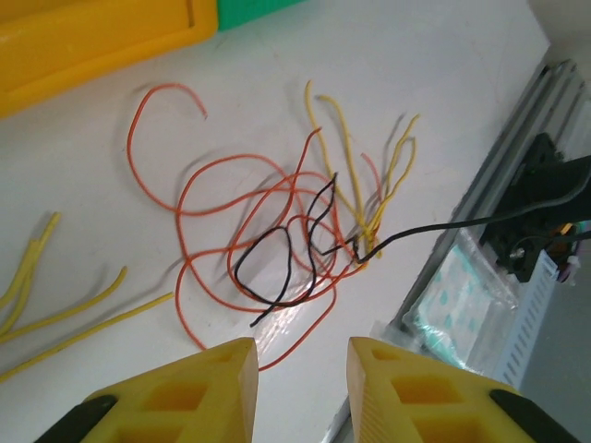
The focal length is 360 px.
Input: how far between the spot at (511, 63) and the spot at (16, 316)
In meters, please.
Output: 0.530 m
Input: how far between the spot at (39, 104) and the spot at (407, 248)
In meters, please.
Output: 0.249 m
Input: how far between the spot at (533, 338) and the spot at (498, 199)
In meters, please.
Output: 0.140 m
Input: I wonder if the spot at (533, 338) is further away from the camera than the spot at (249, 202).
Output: Yep
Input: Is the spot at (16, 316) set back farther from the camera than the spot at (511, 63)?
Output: Nope
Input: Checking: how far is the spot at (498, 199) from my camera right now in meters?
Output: 0.364 m
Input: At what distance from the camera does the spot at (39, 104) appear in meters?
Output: 0.170 m
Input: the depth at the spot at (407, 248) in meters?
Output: 0.283 m
